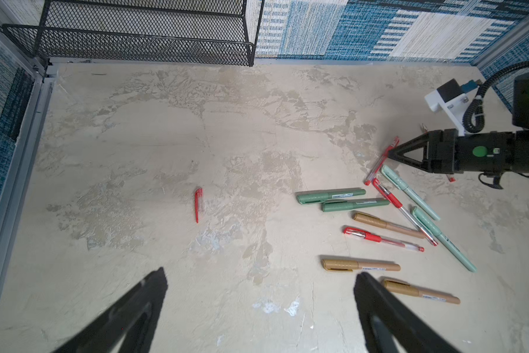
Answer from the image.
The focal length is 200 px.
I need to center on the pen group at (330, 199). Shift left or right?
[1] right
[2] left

1

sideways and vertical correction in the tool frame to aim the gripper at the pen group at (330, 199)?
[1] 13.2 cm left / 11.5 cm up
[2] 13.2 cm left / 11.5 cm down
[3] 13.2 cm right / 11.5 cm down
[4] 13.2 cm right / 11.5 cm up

3

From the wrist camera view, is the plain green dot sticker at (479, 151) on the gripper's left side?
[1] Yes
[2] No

2

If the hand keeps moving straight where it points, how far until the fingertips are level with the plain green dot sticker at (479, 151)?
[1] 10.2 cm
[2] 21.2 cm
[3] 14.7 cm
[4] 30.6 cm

2

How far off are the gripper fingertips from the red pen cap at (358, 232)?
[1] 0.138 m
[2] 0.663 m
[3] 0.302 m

3

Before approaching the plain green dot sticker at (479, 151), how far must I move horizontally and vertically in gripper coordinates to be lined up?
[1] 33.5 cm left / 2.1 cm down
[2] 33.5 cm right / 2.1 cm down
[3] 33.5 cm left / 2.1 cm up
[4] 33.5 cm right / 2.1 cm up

2

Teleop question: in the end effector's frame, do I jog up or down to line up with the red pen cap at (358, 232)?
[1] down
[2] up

1

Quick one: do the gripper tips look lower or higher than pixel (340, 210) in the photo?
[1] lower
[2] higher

1

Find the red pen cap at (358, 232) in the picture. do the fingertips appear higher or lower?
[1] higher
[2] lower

2

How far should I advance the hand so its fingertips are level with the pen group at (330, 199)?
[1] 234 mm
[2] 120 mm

1

